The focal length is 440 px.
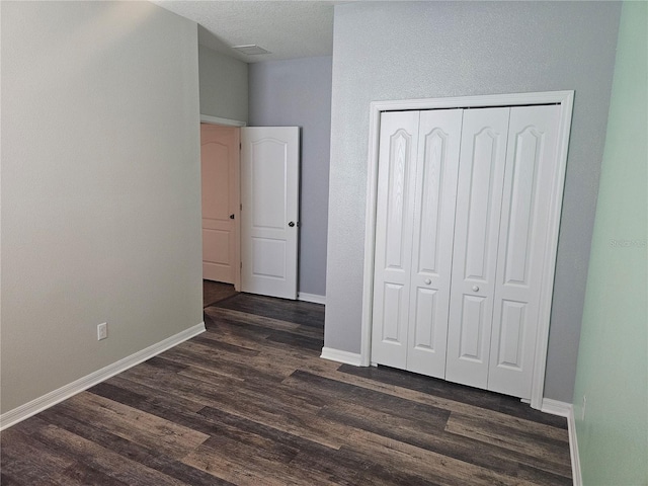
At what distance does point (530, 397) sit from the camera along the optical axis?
3.03 m

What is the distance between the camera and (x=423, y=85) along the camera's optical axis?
122 inches

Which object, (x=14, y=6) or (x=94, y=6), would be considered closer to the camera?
(x=14, y=6)

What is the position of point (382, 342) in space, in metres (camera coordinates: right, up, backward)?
(0.46, -0.80, -3.50)

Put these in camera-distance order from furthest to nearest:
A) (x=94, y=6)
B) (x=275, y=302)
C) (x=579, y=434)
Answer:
(x=275, y=302) > (x=94, y=6) > (x=579, y=434)

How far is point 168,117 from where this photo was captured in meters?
3.56

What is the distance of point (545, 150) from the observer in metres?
2.79

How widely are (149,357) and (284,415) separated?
1407mm

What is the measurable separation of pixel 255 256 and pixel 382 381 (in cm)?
263

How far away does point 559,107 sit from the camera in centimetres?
273

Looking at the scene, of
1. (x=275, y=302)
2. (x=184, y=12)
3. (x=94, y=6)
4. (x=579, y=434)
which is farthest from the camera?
(x=275, y=302)

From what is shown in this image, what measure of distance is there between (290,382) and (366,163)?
1.74m

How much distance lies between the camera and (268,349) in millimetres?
3809

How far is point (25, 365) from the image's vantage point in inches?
105

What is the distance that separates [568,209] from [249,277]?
148 inches

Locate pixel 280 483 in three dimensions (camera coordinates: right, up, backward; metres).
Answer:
(-0.22, -1.20, -2.20)

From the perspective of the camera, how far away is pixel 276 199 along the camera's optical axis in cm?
519

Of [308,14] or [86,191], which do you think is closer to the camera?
[86,191]

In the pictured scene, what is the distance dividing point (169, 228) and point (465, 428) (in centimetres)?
269

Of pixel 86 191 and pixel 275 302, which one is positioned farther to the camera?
pixel 275 302

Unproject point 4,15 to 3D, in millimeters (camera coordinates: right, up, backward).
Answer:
(-1742, 1240, -2395)

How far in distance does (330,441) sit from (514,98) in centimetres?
241

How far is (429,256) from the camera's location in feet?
10.6
